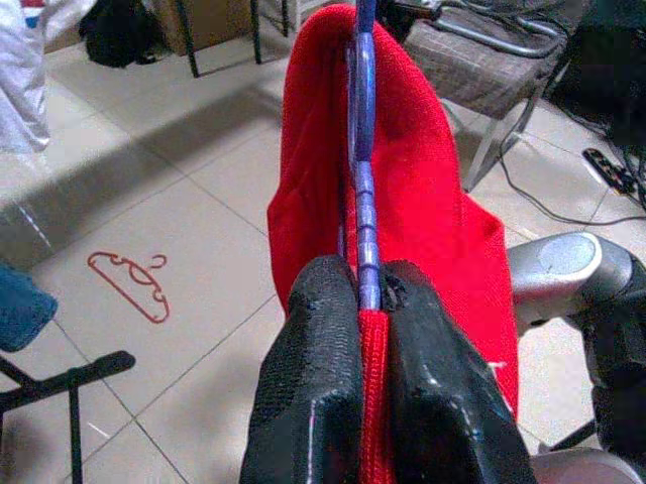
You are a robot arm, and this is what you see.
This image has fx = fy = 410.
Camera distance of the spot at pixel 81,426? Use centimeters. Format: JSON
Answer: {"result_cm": 82.7}
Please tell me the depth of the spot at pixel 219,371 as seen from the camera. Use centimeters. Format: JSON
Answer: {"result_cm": 91.5}
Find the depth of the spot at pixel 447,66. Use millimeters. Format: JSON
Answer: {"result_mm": 1048}
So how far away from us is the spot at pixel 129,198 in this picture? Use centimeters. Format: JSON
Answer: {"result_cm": 119.4}
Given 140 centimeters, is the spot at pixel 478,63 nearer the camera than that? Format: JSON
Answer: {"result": true}
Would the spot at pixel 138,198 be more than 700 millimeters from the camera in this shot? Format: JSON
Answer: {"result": true}
